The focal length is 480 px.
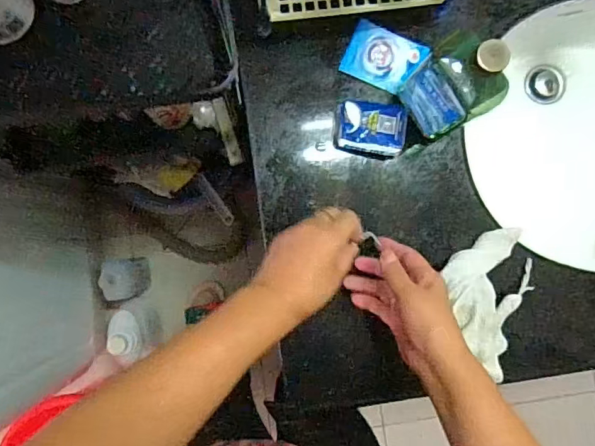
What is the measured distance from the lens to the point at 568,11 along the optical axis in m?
0.708

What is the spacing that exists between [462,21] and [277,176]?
0.306 metres

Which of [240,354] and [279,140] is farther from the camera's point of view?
[279,140]

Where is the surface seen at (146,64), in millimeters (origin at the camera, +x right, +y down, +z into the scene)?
(-265, -278, 836)

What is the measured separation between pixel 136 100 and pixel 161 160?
123 mm

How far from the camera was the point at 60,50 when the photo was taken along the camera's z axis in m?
0.729

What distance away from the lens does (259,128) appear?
57.7cm

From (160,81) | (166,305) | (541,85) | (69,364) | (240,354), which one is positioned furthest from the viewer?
(166,305)

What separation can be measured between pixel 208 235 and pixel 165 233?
11.4 cm

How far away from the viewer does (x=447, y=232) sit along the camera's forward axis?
1.926ft

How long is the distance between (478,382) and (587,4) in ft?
1.971

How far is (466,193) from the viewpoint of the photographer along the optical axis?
1.942 ft

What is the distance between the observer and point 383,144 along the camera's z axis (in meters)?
0.556

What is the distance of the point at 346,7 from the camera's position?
0.562 meters

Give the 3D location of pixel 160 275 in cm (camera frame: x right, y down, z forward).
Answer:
(-37.3, 14.2, 130.6)

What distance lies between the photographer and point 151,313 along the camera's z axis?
1.304 meters

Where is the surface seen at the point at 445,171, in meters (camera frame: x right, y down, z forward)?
(0.181, -0.063, 0.590)

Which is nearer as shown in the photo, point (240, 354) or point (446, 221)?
point (240, 354)

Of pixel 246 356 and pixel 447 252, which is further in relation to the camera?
pixel 447 252

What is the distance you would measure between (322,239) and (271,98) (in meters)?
0.216

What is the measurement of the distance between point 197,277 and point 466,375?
3.284ft

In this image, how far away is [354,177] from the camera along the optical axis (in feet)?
1.906

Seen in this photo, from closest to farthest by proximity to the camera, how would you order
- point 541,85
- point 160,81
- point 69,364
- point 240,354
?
point 240,354
point 541,85
point 160,81
point 69,364
